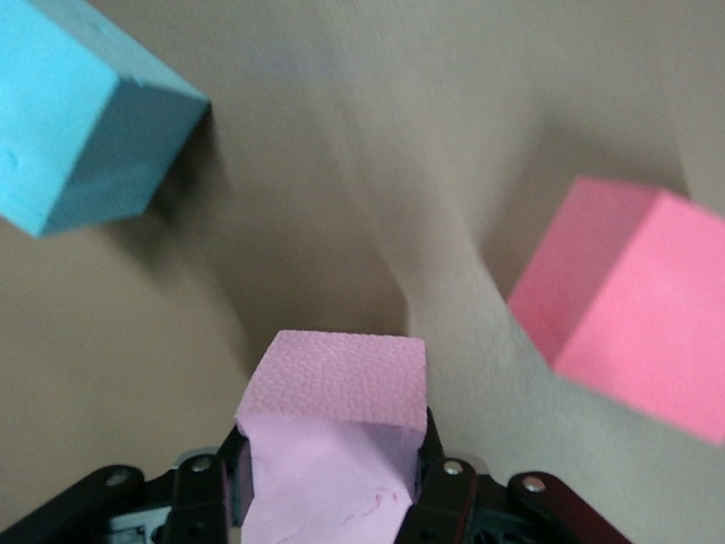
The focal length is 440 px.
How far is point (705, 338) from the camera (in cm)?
12.6
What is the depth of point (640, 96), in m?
0.163
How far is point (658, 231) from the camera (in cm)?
11.8
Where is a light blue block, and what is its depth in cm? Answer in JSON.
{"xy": [96, 116], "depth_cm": 12.4}
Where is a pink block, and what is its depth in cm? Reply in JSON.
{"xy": [617, 297], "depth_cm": 12.5}
